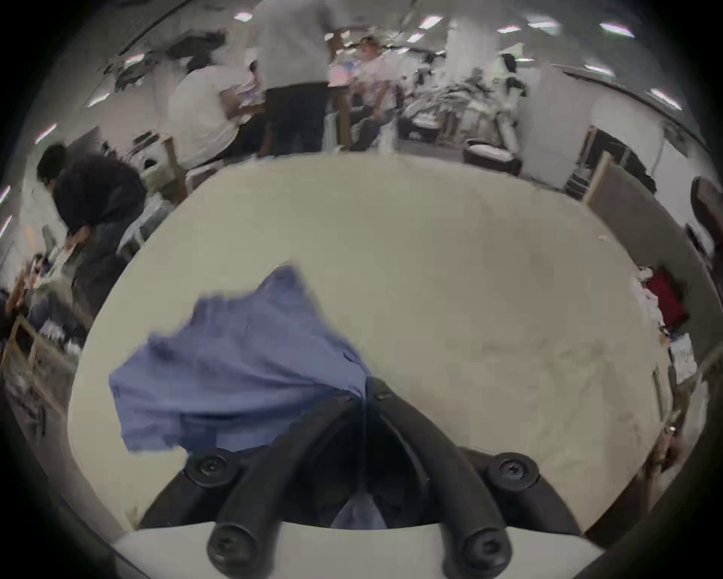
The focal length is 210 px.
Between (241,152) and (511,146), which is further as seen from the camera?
(511,146)

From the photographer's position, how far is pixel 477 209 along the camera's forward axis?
49.0cm

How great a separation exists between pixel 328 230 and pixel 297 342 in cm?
25.8

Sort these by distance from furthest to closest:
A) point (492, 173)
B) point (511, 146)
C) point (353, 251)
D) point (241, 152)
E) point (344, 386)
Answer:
1. point (511, 146)
2. point (241, 152)
3. point (492, 173)
4. point (353, 251)
5. point (344, 386)

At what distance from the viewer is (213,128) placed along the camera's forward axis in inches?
30.94

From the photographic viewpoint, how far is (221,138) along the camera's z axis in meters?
0.860

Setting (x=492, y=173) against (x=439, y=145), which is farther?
(x=439, y=145)

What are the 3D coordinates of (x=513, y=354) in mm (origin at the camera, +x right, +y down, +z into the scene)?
(217, 93, 250)

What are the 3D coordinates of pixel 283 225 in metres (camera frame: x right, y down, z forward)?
(-0.170, -0.139, 0.432)

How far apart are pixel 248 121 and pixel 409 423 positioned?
68.90 inches

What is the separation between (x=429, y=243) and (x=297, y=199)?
34.9 cm

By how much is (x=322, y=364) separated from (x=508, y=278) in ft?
1.156

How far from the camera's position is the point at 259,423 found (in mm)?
178

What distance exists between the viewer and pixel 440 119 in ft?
9.937

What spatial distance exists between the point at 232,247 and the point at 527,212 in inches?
32.44

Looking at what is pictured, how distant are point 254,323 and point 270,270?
129 millimetres

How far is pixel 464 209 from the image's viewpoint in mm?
484

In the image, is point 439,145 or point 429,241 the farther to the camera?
point 439,145

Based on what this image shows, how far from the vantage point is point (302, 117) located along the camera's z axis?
91.5 centimetres

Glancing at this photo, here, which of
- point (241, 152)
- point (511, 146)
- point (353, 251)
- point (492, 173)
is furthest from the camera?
point (511, 146)

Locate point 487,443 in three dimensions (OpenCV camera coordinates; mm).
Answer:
(148, 180, 181)

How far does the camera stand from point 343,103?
113.2 cm

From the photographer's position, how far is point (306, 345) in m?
0.230
